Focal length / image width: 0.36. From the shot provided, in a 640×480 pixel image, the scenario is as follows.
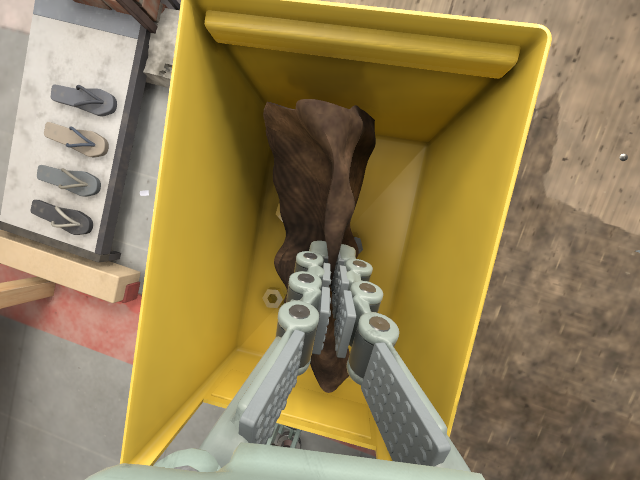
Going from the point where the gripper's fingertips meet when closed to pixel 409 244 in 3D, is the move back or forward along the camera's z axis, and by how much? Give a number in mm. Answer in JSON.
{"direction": "forward", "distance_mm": 64}

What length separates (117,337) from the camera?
1023 mm

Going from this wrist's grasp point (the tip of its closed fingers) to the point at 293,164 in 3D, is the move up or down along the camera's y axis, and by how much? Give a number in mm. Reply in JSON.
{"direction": "up", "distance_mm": 66}

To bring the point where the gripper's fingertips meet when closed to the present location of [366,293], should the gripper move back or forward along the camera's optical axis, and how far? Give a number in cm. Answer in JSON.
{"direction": "back", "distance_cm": 4.0}

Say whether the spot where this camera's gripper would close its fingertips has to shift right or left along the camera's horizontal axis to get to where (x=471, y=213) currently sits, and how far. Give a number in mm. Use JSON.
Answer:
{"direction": "right", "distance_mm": 67}

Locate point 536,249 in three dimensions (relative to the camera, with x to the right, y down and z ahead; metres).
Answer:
(0.185, 0.008, 0.211)

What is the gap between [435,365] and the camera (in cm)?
12.5

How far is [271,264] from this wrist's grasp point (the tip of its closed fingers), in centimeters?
10.1

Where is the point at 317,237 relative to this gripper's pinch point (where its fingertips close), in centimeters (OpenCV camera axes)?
(-0.8, -2.0, 2.5)

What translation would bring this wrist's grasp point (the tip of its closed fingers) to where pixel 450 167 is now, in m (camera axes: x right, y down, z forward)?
(0.076, -0.064, 0.008)

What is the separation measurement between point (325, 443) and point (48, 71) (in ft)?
5.588

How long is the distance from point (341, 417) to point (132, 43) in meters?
1.227

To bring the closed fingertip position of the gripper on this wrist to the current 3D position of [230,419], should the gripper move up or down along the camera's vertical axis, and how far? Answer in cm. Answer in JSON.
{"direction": "down", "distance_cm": 2.4}

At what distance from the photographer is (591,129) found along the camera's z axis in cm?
20.1

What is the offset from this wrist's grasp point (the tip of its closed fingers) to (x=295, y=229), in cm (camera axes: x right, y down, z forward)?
(-2.4, -2.6, 3.1)

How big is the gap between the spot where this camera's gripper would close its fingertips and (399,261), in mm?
97

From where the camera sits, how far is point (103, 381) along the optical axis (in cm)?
104.5

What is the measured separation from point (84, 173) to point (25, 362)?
36.26 inches

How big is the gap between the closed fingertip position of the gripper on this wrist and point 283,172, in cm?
7.2

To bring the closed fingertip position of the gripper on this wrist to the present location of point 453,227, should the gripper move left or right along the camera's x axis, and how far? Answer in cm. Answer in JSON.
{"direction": "right", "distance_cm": 6.7}
